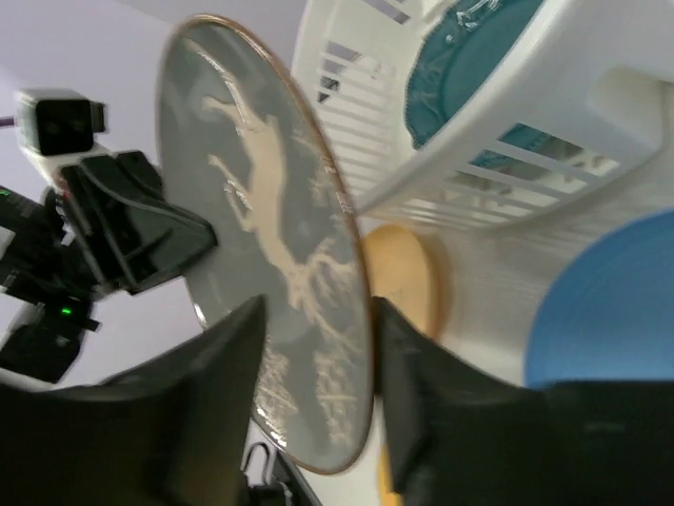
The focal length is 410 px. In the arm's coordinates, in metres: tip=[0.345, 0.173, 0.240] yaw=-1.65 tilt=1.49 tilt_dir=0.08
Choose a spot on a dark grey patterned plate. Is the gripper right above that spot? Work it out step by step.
Dark grey patterned plate: at (246, 160)
Where the gripper would land: (659, 372)
Error right in the image ≈ -0.023 m
Error up in the image ≈ 0.075 m
Image right, in the arm's axes = (cos(yaw), sin(yaw)) = (cos(-1.65), sin(-1.65)) = (-0.079, -0.997)
Image up, in the arm's axes = (-sin(yaw), cos(yaw)) = (0.997, -0.079)
Move = error right · image right + error up · image up = -0.023 · (-0.079, -0.997) + 0.075 · (0.997, -0.079) = (0.077, 0.017) m
Target = tip + move = (0.345, 0.173) + (0.077, 0.017) = (0.422, 0.190) m
Length of the move = √(0.077² + 0.017²) = 0.079 m
Lined up (within 0.02 m)? 0.079 ≥ 0.02, so no
